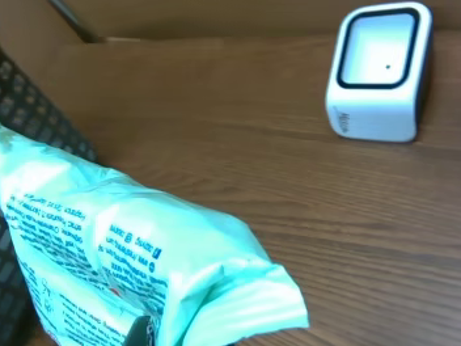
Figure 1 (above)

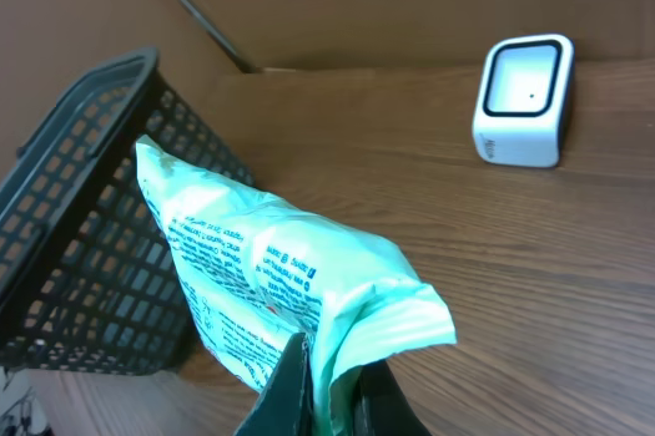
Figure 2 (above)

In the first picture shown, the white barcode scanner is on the right.
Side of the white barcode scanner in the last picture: right.
